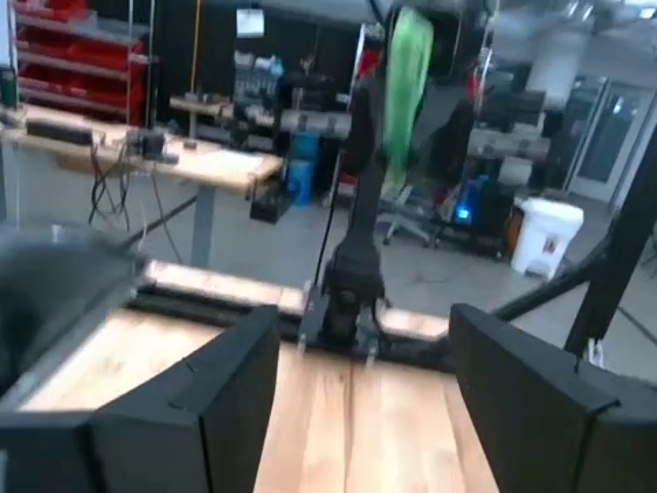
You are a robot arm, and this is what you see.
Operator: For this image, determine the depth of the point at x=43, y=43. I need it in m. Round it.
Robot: 4.07 meters
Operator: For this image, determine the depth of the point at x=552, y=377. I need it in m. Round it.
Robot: 0.07 meters
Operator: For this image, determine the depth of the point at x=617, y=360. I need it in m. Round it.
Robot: 2.71 meters
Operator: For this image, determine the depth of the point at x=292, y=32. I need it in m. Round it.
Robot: 4.53 meters
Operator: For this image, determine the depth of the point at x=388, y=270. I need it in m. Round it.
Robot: 3.36 meters
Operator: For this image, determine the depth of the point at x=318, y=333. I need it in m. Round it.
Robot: 0.69 meters
